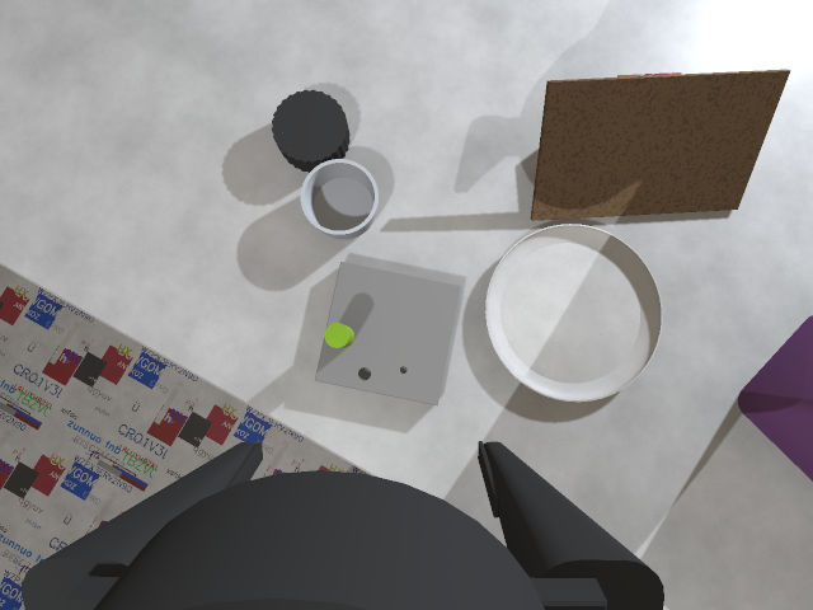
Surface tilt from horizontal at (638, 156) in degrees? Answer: 38°.
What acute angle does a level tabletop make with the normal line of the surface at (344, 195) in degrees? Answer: 90°.
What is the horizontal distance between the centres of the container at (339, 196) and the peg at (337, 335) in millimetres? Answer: 103 mm.
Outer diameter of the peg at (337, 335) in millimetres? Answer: 17 mm.
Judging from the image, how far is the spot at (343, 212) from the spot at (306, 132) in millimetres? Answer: 65 mm.
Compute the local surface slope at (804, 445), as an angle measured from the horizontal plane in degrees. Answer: 90°.
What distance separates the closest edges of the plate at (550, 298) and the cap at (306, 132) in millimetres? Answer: 150 mm.
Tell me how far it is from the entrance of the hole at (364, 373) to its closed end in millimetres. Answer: 9 mm.
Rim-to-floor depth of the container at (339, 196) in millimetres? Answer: 24 mm.
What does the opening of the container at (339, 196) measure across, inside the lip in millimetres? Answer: 52 mm.
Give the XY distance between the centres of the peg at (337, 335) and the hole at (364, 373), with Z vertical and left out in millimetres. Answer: 32 mm.
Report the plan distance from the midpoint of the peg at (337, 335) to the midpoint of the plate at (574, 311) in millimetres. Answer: 177 mm.
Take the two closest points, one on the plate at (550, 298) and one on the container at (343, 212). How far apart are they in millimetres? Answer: 101 mm.
